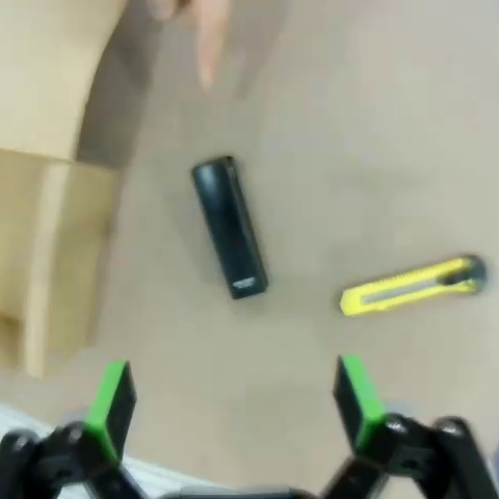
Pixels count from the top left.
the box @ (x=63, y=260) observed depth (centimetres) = 28
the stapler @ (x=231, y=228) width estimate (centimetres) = 3
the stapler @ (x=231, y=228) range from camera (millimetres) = 283
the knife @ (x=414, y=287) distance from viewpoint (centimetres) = 31
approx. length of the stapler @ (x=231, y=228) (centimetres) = 11
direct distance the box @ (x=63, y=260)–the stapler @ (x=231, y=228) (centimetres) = 14
